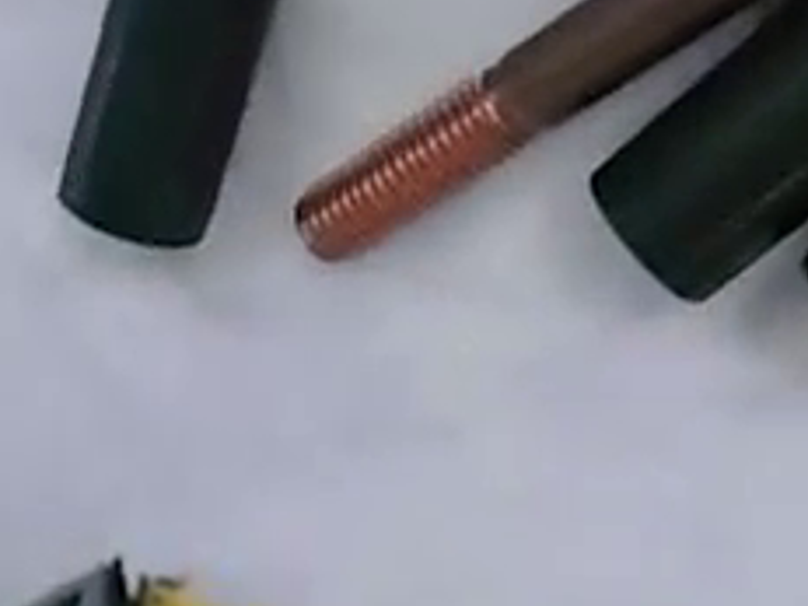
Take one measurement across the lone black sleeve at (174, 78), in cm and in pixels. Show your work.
Actual size ~ 1.8 cm
Endpoints: (95, 54), (246, 101)
Size in pixels = sqrt((246 - 95)**2 + (101 - 54)**2) = 158 px
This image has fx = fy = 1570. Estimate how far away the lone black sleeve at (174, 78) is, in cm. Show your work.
Distance = focal length * actual size / size in pixels = 1570 * 1.8 / 158 = 17.9 cm
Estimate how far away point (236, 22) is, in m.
0.17
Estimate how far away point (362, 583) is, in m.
0.20
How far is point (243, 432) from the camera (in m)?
0.20
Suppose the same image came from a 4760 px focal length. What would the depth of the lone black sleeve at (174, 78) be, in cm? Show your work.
Distance = focal length * actual size / size in pixels = 4760 * 1.8 / 158 = 54.2 cm
